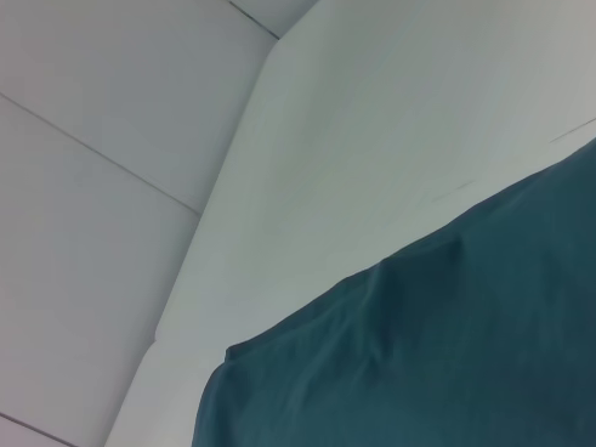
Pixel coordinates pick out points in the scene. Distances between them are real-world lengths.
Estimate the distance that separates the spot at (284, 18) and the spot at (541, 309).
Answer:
983 mm
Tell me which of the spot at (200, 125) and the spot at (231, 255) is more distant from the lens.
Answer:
the spot at (200, 125)
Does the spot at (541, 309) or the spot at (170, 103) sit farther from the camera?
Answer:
the spot at (170, 103)
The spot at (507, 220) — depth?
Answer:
468 mm
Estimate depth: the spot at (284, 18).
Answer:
1284 mm
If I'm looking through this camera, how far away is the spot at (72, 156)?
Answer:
1048 mm
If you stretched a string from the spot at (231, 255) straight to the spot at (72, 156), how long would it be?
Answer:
311 mm
